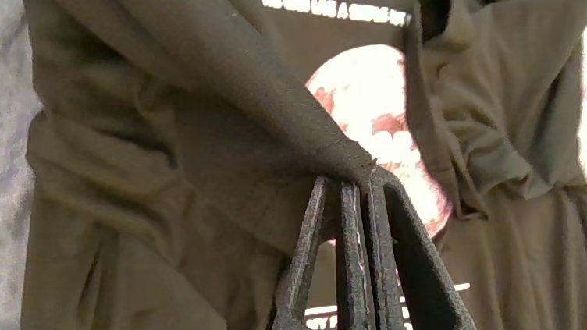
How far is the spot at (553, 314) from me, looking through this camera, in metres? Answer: About 0.384 m from the camera.
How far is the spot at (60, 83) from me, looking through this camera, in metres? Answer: About 0.240 m from the camera.
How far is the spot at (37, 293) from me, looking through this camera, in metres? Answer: About 0.236 m from the camera.
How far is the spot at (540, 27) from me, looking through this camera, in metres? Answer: About 0.374 m from the camera.
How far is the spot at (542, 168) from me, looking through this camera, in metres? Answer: About 0.379 m from the camera.
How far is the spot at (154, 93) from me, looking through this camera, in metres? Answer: About 0.231 m from the camera.
